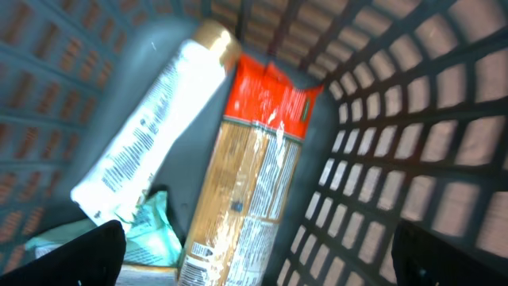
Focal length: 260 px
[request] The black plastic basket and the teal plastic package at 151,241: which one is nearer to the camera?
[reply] The black plastic basket
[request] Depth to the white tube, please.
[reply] 22.8 centimetres
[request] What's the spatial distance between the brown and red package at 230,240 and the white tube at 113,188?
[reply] 11.5 centimetres
